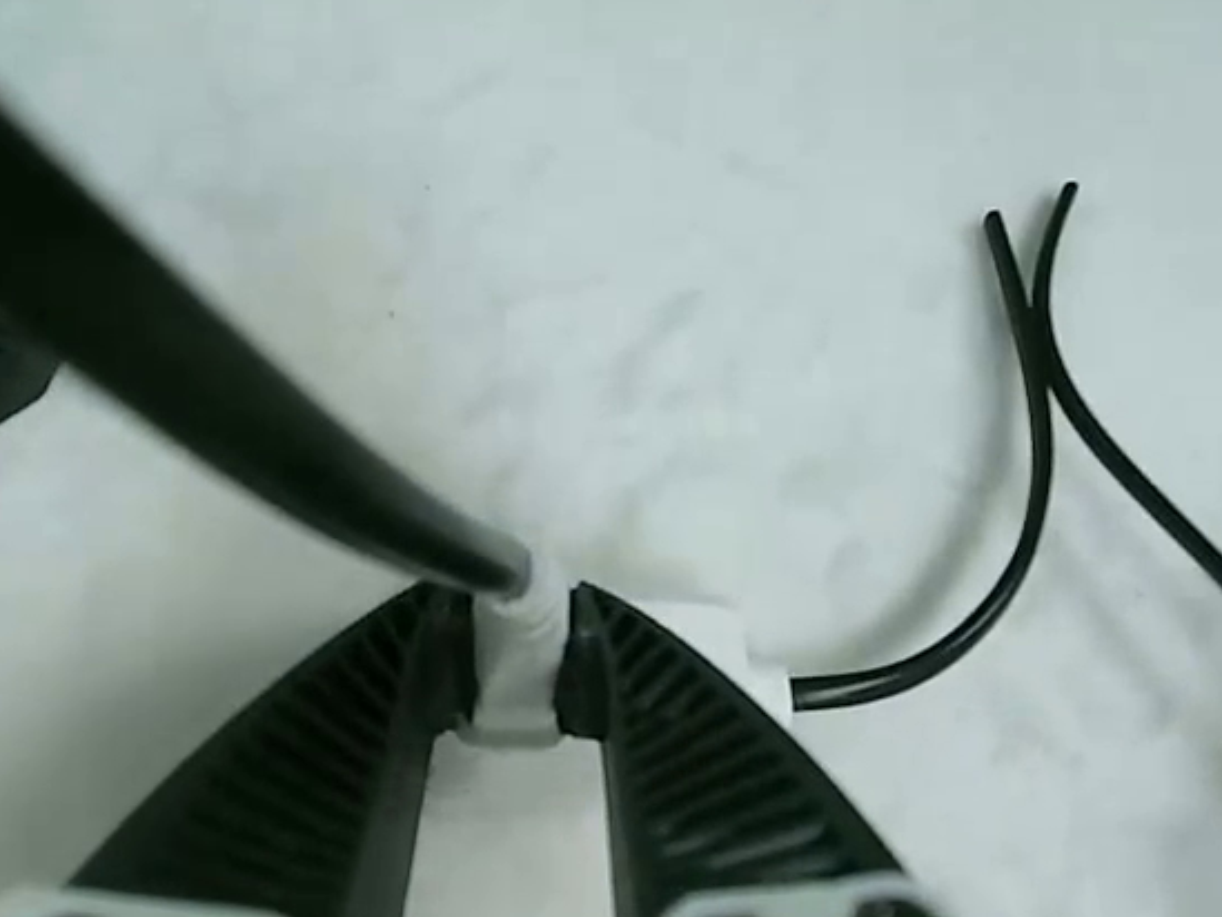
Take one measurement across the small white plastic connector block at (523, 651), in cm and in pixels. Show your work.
True size ≈ 1.1 cm
Edge pixels: (475, 647), (561, 655)
Size in the image = √((561 − 475)² + (655 − 647)²) = 86 px
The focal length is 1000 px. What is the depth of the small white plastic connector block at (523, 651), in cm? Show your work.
Distance = focal length × true size ÷ size in the image = 1000 × 1.1 ÷ 86 = 12.8 cm
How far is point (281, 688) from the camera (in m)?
0.109
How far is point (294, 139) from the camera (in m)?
0.204
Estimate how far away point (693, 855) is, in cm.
8.8
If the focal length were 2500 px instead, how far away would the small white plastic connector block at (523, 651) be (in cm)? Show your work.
Distance = focal length × true size ÷ size in the image = 2500 × 1.1 ÷ 86 = 32.0 cm
